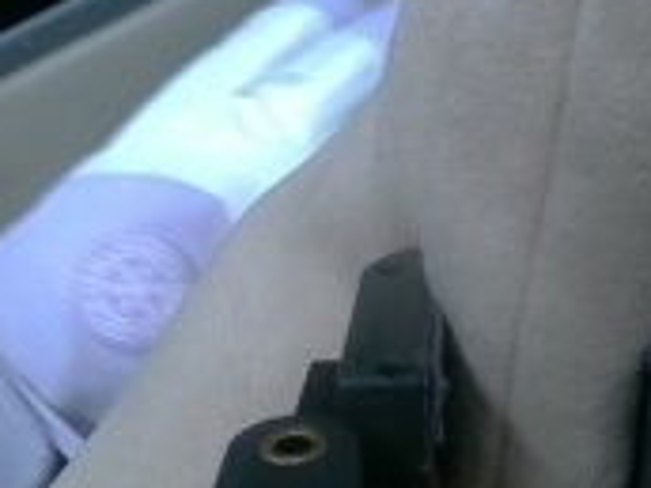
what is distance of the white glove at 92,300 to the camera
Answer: 0.21 m
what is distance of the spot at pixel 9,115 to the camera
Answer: 0.28 m
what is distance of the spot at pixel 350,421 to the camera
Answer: 0.07 m
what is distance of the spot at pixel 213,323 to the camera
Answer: 0.12 m
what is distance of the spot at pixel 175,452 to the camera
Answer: 0.11 m
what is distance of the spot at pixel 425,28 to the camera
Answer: 0.09 m
